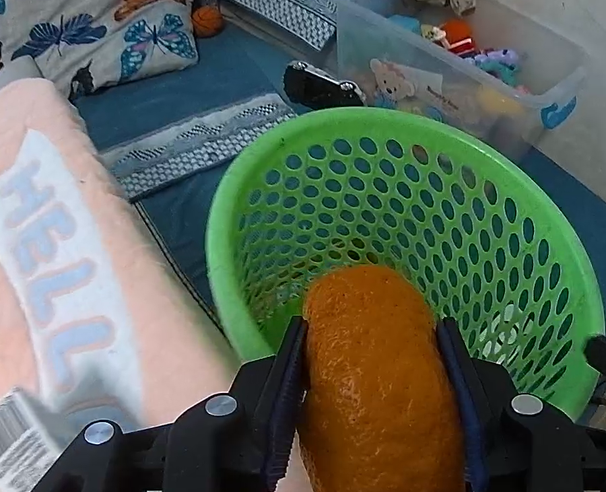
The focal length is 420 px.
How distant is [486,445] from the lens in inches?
2.76

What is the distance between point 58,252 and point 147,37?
812 mm

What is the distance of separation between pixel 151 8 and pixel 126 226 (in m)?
0.878

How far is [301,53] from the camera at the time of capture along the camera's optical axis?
0.867 metres

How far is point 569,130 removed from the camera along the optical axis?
27.66 inches

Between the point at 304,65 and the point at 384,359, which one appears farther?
the point at 304,65

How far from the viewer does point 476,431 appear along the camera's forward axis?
0.246 ft

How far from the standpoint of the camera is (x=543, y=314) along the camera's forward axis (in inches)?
10.90

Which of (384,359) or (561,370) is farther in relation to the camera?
(561,370)

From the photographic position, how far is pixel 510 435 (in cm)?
7.1

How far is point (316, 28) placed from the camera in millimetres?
794

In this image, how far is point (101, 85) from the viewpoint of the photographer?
2.770ft

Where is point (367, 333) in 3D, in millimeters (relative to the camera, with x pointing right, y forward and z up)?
(17, 109, -24)

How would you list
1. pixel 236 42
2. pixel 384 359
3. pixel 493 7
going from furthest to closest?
pixel 236 42 → pixel 493 7 → pixel 384 359

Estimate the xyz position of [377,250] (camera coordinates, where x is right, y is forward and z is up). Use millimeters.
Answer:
(76, 423, -5)

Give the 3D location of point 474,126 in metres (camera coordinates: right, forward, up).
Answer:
(0.263, 0.587, 0.186)

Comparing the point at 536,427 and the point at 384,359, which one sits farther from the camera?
the point at 384,359

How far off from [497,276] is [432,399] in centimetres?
27.9

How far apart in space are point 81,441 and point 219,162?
26.99 inches

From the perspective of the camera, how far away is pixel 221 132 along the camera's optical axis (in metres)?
0.770

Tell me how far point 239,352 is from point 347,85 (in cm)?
65.8

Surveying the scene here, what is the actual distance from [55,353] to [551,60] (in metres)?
0.873

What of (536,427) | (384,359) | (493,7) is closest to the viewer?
(536,427)
